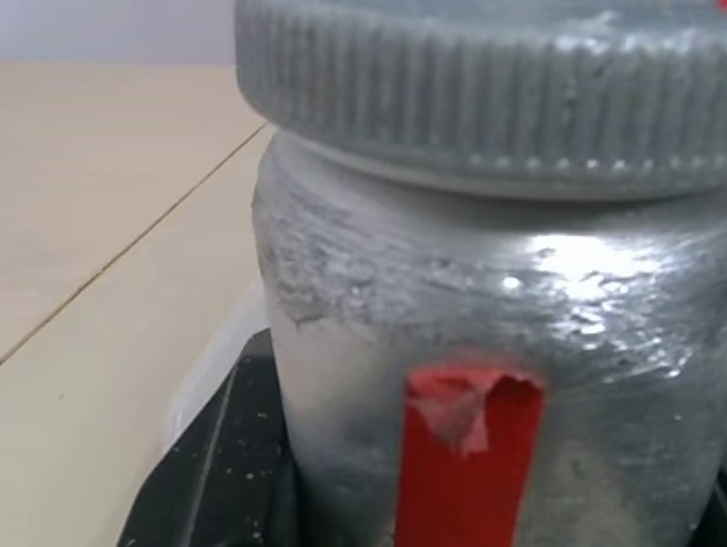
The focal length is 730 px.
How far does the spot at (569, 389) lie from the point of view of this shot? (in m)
0.054 m
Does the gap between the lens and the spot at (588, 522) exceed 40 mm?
yes
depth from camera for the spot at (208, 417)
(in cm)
7.1 cm
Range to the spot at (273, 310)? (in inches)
2.5 in
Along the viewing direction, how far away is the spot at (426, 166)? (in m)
0.052 m
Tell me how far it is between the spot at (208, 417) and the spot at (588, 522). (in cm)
3.6 cm
